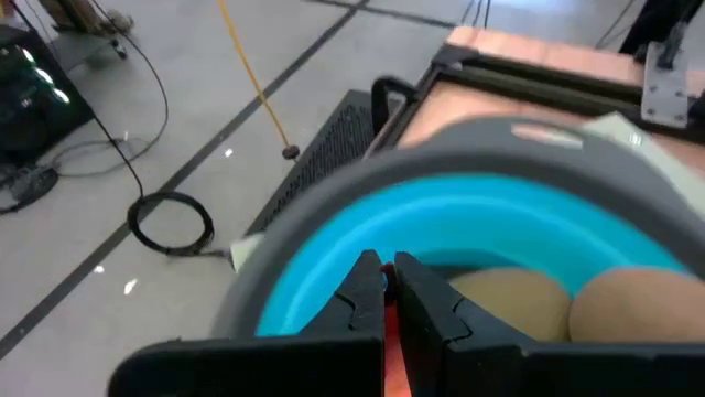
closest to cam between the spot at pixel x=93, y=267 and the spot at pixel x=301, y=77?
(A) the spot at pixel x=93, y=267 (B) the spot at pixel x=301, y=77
(A) the spot at pixel x=93, y=267
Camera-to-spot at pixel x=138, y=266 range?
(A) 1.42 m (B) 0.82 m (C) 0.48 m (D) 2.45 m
(A) 1.42 m
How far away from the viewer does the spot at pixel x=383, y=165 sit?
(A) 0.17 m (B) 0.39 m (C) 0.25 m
(A) 0.17 m
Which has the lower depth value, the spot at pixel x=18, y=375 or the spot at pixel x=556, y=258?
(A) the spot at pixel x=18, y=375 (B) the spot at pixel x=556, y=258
(B) the spot at pixel x=556, y=258
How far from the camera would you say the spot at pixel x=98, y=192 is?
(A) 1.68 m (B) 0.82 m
(A) 1.68 m
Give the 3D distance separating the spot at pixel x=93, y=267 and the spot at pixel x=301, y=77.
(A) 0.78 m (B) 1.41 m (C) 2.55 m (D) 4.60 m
(B) 1.41 m
